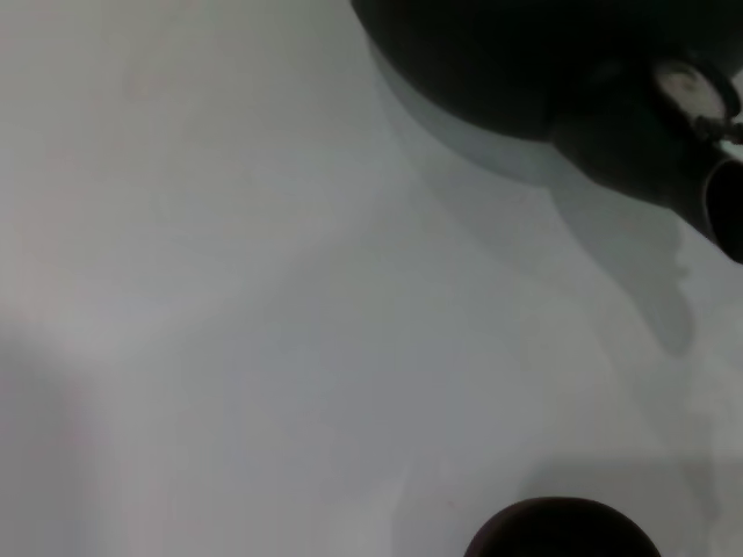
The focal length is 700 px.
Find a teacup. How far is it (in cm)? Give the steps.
Location: (562, 530)
Edges: (482, 526), (639, 526)
Apparent size = 639 - 482 = 157 px
True size ≈ 4.4 cm
Depth = focal length · true size / apparent size = 700 · 4.4 / 157 = 19.6 cm
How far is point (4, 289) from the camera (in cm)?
19.1
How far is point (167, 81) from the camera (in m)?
0.21
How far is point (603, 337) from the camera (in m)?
0.21
